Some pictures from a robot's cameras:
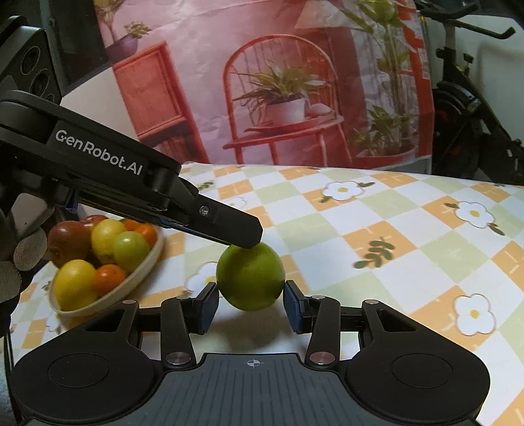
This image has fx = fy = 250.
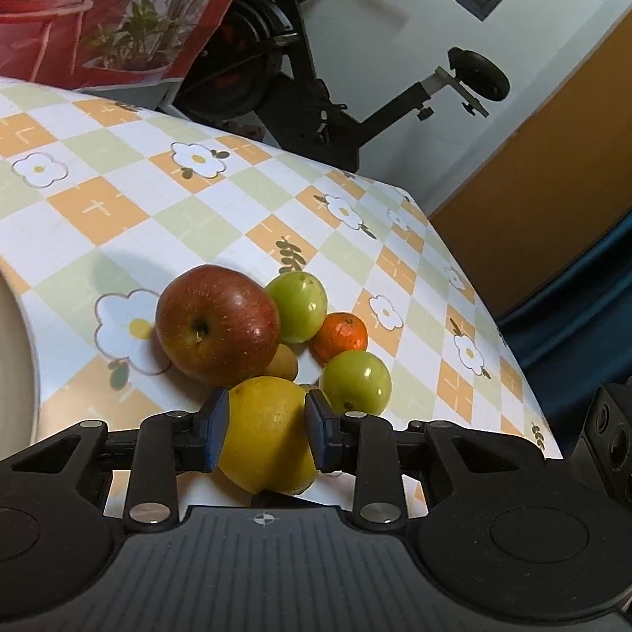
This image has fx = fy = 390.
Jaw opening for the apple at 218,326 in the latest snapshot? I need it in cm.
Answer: around 6.4 cm
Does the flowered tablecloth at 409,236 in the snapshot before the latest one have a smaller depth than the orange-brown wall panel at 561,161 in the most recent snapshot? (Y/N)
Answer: Y
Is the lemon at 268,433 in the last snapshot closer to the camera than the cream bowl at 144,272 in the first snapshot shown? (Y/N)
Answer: Y
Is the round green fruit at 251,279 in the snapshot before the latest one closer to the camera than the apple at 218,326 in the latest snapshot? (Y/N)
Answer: Y
